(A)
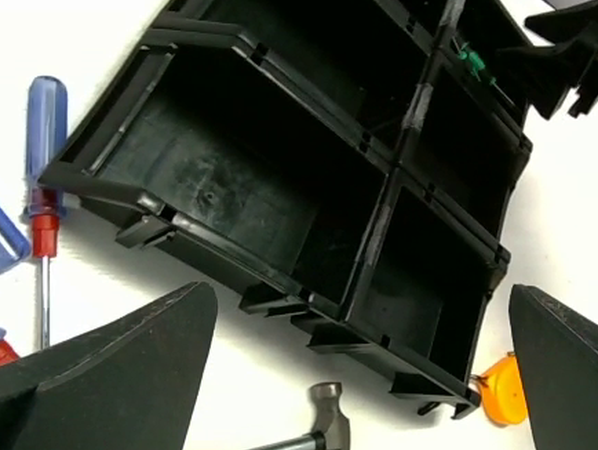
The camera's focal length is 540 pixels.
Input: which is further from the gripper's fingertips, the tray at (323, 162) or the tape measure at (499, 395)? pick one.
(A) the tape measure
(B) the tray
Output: A
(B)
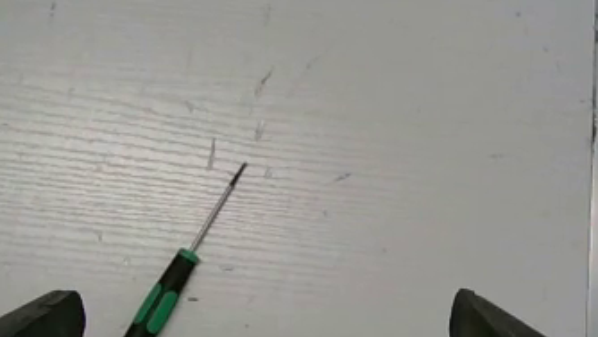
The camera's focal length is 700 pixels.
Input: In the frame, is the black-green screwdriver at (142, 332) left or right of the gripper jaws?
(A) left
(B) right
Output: A
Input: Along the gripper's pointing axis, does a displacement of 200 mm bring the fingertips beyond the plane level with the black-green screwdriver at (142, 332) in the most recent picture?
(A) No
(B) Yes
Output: B
